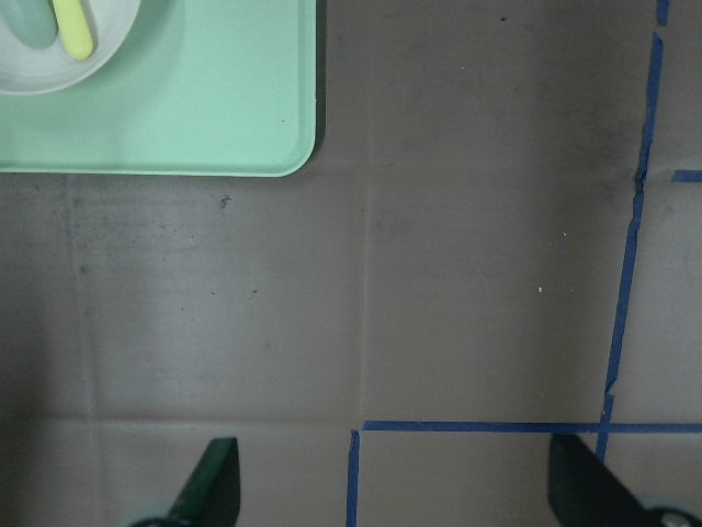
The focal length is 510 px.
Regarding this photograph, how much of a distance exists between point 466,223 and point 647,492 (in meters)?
0.326

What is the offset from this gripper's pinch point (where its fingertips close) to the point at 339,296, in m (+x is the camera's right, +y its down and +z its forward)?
(-0.023, -0.030, 0.287)

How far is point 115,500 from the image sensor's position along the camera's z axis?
486 mm

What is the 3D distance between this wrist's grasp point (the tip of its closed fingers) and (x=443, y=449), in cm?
34.9

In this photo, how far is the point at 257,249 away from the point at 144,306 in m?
0.113

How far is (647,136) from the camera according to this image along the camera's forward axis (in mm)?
423

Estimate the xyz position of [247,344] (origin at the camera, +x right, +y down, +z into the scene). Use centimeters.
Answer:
(-9.4, 7.0, 45.5)

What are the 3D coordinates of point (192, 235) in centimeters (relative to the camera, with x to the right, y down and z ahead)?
(-13.6, -2.5, 43.4)

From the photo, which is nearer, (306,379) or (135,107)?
(135,107)

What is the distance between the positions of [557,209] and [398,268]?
5.69 inches

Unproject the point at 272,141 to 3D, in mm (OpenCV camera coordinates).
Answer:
(-65, -102, 417)

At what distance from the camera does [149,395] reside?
1.523 feet

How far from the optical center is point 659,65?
0.411m

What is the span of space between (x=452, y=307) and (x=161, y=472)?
1.029ft

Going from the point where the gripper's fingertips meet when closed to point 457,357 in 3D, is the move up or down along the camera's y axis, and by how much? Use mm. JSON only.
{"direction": "down", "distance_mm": 26}

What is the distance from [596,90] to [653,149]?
71mm

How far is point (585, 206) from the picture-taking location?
0.434 m

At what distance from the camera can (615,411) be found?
18.72 inches

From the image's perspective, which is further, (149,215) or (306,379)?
(306,379)

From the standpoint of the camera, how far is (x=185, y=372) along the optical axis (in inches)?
18.11

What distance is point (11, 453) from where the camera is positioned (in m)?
0.474

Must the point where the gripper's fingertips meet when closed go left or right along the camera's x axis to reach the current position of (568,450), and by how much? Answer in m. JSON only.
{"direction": "right", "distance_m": 0.044}

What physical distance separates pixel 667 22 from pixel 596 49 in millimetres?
60

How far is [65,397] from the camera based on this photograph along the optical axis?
463mm
